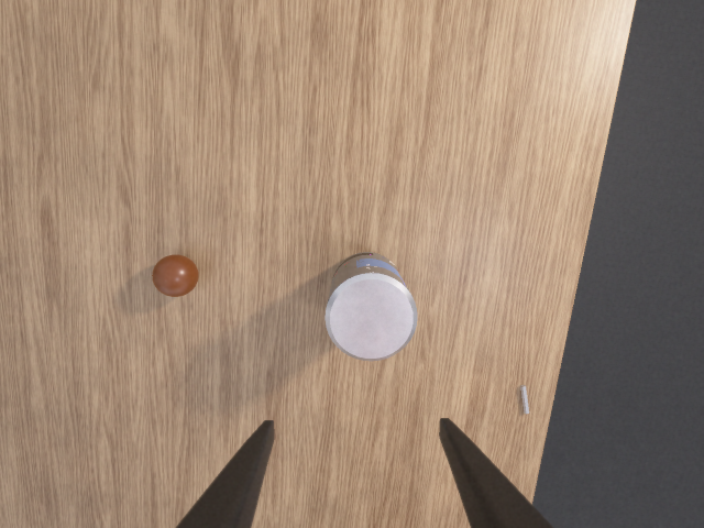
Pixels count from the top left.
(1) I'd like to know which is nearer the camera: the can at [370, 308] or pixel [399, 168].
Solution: can at [370, 308]
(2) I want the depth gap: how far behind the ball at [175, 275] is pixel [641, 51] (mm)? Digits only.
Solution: 781
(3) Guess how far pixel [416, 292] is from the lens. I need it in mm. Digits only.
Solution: 412
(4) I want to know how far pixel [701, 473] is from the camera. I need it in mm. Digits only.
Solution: 1428
